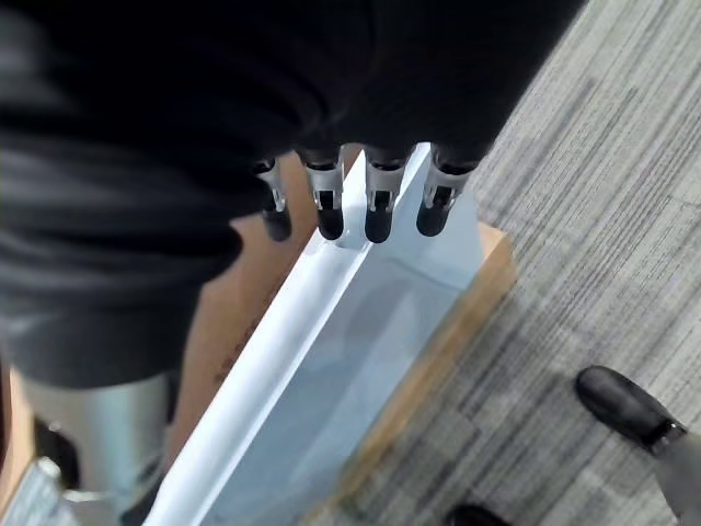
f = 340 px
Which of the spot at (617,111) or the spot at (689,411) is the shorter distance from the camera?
the spot at (689,411)
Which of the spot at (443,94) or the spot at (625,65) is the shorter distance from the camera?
the spot at (443,94)
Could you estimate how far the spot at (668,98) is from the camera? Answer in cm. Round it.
53 cm
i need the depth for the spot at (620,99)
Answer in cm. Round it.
57 cm
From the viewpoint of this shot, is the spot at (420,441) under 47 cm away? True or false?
false
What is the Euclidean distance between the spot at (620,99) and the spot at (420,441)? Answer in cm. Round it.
68 cm
